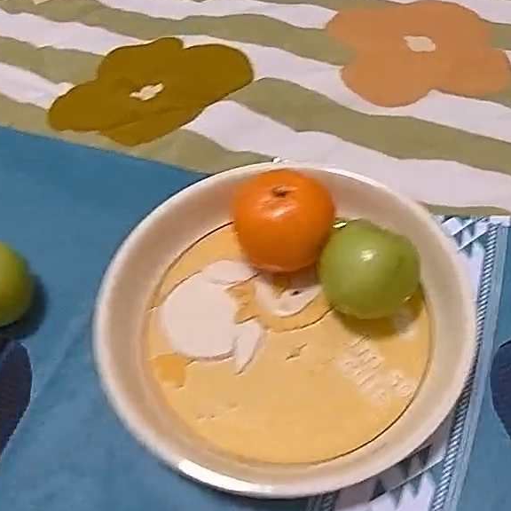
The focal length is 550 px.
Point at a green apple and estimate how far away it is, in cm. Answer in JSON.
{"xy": [368, 269], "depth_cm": 27.0}
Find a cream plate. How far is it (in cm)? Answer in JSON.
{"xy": [195, 212], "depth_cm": 33.7}
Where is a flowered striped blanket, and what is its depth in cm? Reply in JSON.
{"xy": [461, 64], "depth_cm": 74.4}
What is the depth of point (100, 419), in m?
0.274
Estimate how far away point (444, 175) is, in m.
0.618
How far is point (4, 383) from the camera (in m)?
0.095
